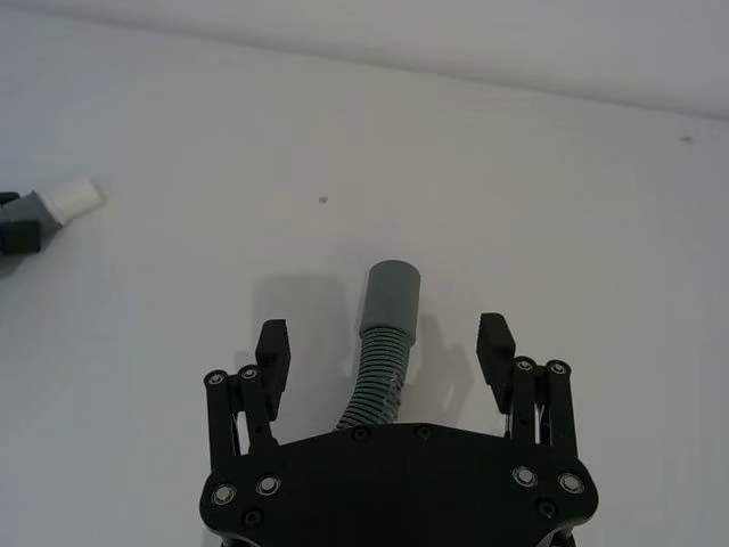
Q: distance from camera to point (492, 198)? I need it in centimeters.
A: Roughly 28.7 centimeters.
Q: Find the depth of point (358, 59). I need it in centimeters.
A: Roughly 35.8 centimeters.
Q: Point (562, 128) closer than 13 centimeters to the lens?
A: No.
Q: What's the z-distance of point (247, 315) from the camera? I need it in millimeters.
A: Roughly 243 millimeters.
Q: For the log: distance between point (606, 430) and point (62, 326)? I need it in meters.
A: Roughly 0.283 meters.
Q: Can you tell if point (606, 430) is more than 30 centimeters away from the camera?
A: No.
